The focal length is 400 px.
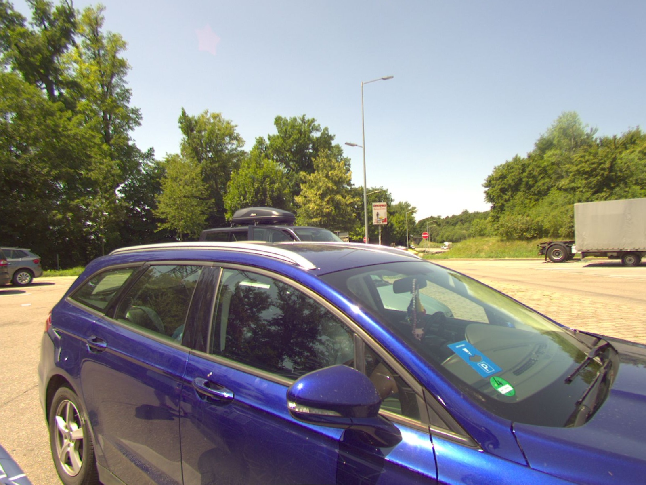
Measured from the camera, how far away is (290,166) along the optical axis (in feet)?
260

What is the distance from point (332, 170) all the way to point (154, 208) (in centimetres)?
2025

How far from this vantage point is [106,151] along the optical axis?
101ft

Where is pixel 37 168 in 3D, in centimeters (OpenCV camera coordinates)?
(-1795, -450, 2449)

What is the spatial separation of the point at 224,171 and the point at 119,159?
630 inches

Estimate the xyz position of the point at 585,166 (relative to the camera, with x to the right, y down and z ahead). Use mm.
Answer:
(23542, -6610, 37365)

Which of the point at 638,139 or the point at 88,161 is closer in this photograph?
the point at 88,161

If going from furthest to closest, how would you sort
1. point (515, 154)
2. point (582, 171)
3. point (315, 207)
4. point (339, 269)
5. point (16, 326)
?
point (515, 154) > point (582, 171) > point (315, 207) > point (16, 326) > point (339, 269)

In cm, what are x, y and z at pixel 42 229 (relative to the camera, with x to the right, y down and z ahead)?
(-1858, -84, 2582)

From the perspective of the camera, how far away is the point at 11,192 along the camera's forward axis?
26040 mm

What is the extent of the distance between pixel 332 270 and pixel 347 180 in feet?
72.4

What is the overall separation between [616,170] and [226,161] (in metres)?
39.9

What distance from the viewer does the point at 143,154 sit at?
140 ft

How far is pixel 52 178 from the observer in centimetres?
2532

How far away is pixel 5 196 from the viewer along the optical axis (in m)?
23.5

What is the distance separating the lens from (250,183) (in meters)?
34.4

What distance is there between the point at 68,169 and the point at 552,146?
50338mm

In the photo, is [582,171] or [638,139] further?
[638,139]

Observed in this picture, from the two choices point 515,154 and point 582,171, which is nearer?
point 582,171

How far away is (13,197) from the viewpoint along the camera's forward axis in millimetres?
25530

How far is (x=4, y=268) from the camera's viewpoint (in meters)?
12.8

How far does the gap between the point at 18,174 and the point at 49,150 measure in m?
2.66

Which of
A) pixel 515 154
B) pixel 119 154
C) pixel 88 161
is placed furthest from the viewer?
pixel 515 154
